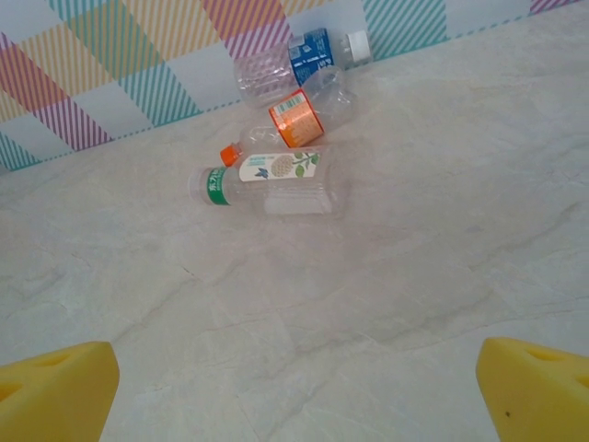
If this photo were rotated 90 degrees counterclockwise, would the plastic bottle seen at <269, 74> be below or above the white cap seen at <361, 50>?
Below

From the camera, which is not to the right of the other, the white cap seen at <361, 50> or the plastic bottle seen at <269, 74>?
The plastic bottle

